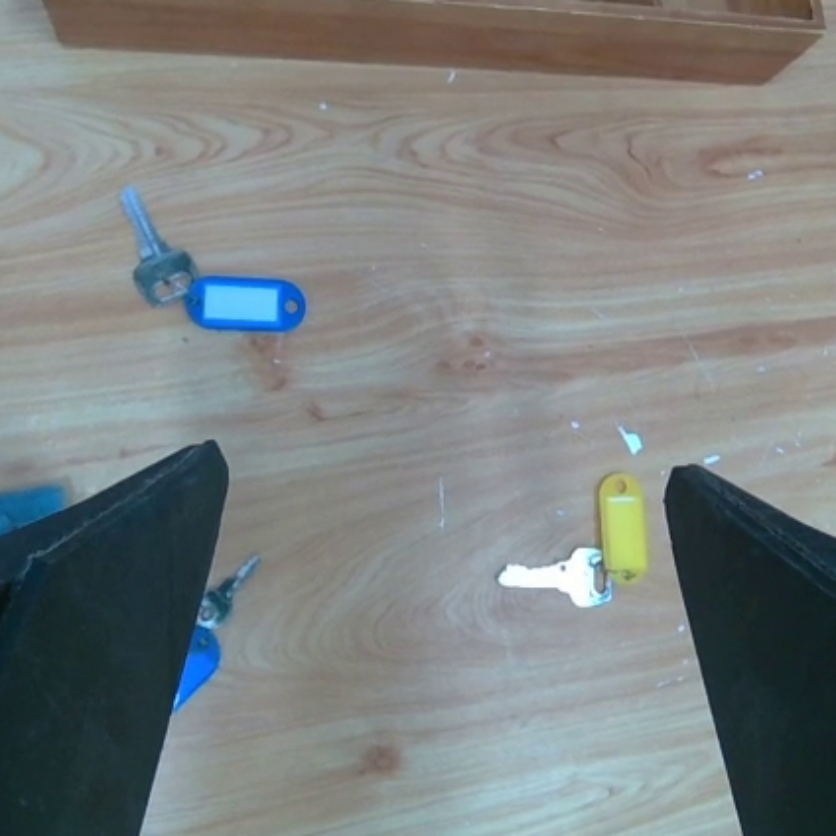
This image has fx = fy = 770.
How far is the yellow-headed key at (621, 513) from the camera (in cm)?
34.2
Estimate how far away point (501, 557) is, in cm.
33.2
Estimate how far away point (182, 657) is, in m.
0.128
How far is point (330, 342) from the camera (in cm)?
33.1
